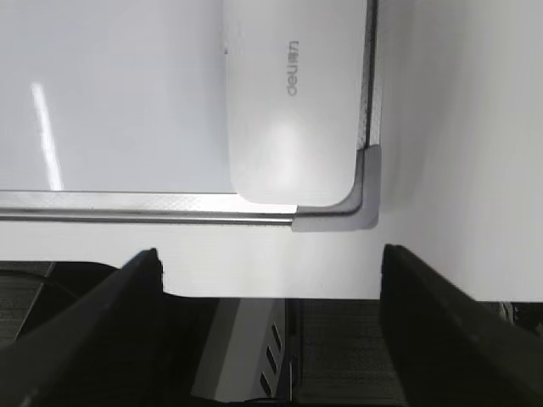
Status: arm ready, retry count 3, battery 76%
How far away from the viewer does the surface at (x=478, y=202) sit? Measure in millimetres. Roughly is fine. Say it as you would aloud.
two hundred forty-eight millimetres
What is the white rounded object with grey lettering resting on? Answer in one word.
Whiteboard
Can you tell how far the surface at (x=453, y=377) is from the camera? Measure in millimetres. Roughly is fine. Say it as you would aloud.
seventy-seven millimetres
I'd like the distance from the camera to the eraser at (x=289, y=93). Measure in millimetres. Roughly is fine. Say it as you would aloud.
two hundred ten millimetres
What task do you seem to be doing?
Possibly wiping a whiteboard
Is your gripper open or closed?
My gripper is open.
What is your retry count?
3 retries
